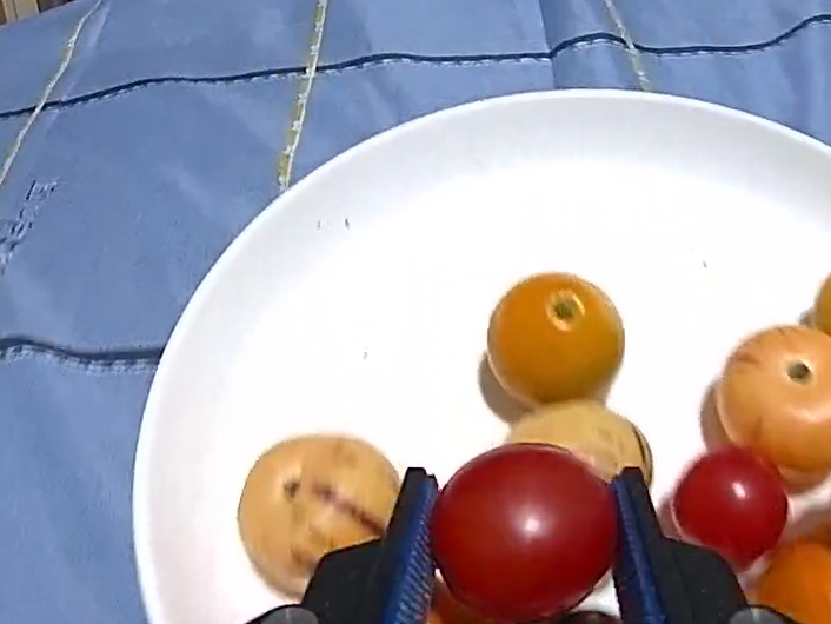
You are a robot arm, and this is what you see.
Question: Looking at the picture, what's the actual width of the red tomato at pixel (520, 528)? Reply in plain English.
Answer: The red tomato at pixel (520, 528) is approximately 2.8 cm in width.

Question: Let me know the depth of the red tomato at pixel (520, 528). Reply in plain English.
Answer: The red tomato at pixel (520, 528) sits 10.2 cm from the camera.

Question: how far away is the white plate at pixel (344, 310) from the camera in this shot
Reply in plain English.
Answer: From the lens, the white plate at pixel (344, 310) is about 22.0 cm away.

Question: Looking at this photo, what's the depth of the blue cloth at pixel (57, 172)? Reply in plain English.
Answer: The distance between the lens and the blue cloth at pixel (57, 172) is 28.0 cm.

